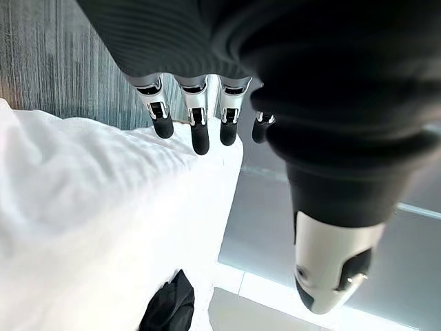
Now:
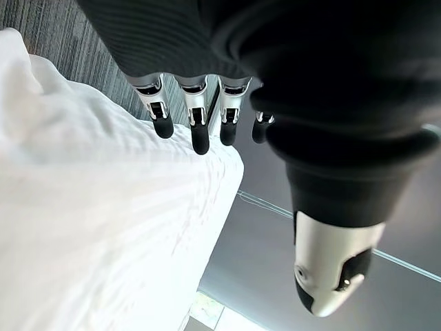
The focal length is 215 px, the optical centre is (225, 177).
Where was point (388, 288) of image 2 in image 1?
[396, 234]
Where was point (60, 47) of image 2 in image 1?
[37, 69]
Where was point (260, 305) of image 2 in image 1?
[277, 266]
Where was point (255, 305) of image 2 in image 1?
[273, 266]
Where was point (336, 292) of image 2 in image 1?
on the gripper
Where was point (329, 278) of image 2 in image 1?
on the gripper
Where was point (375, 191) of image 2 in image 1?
on the gripper
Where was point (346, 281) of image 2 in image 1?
on the gripper
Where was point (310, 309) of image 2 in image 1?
on the gripper
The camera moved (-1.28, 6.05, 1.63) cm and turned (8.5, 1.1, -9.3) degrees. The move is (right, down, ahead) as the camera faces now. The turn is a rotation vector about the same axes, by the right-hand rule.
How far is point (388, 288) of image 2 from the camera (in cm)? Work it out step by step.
Match in image 1: (396, 234)
Lens distortion: small
With the camera's turn undone = (396, 234) rotated by (-8.5, -1.1, 9.3) degrees = (385, 297)
Parallax in y = 297 − 288 = 9 px, too small to triangulate
Estimated depth ≈ 120.2 cm
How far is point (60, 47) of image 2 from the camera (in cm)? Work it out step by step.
Match in image 1: (37, 69)
Lens distortion: small
With the camera's turn undone = (37, 69) rotated by (-8.5, -1.1, 9.3) degrees = (60, 78)
Parallax in y = 78 − 47 = 31 px
Pixels from centre = 78 − 177 = -99 px
Depth = (focal length × move down − pixels from centre × move ahead) ÷ parallax = (215 × 6.05 − (-99) × 1.63) ÷ 31 = (1300.75 − (-161.37)) ÷ 31 = 1462.12 ÷ 31 = 47.2 cm
